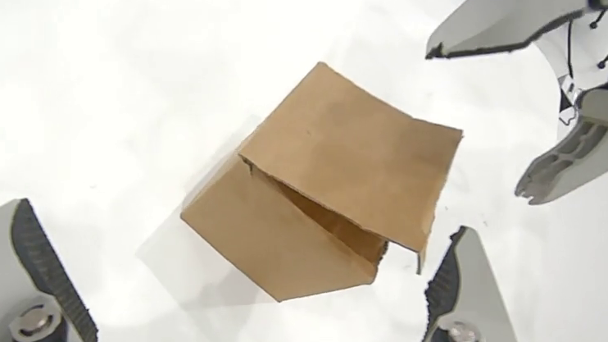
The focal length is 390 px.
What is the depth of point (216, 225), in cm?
20.8
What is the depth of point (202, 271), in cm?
22.3
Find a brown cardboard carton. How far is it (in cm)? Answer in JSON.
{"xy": [338, 177], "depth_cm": 15.7}
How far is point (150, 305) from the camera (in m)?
0.20
